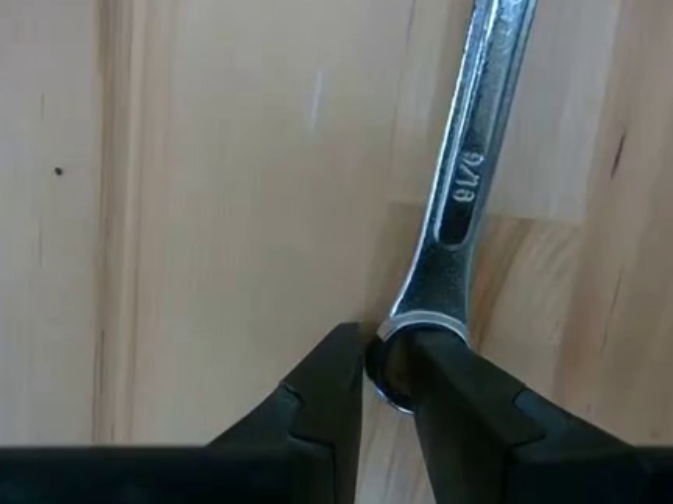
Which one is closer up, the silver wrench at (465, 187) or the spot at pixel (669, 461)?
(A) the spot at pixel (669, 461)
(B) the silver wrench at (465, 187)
A
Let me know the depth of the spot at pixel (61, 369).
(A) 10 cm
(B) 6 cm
A
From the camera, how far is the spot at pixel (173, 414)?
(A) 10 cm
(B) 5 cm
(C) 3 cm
A
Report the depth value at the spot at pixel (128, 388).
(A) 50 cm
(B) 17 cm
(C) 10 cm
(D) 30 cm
C
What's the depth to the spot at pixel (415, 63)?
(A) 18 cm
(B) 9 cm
B
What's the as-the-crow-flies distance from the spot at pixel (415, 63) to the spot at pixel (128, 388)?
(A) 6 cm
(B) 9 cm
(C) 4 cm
B
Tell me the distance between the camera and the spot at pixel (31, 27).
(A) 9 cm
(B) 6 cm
A
